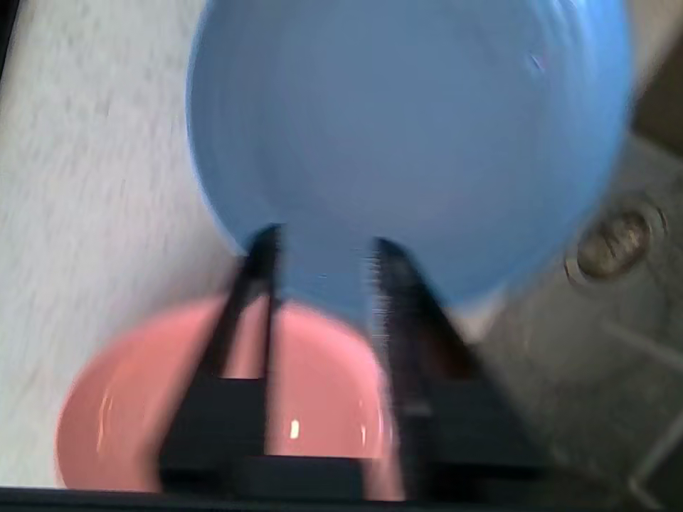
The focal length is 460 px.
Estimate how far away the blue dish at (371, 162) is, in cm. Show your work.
Actual size: about 21.8 cm
Opposite edges: (194, 162), (613, 162)
Apparent size = 613 - 194 = 419 px
Depth = focal length * actual size / apparent size = 460 * 21.8 / 419 = 23.9 cm
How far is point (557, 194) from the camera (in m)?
0.258
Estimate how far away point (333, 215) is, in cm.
25.0
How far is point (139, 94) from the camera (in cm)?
22.6
